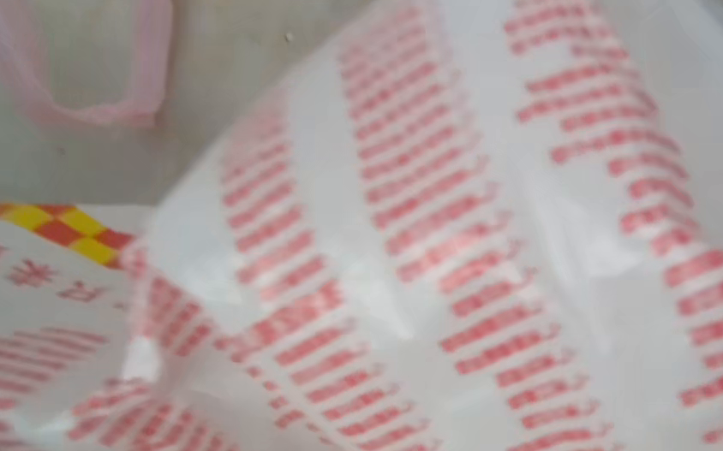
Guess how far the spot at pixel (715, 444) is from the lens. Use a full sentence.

The estimated depth of the spot at pixel (715, 444) from the camera is 0.062 meters.

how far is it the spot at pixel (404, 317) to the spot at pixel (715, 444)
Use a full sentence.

The spot at pixel (404, 317) and the spot at pixel (715, 444) sit about 0.043 meters from each other.

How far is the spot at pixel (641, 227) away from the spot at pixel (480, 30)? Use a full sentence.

The spot at pixel (641, 227) and the spot at pixel (480, 30) sit about 0.029 meters from each other.

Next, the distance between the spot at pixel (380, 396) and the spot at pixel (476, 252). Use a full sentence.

The 3D distance between the spot at pixel (380, 396) and the spot at pixel (476, 252) comes to 0.025 meters.

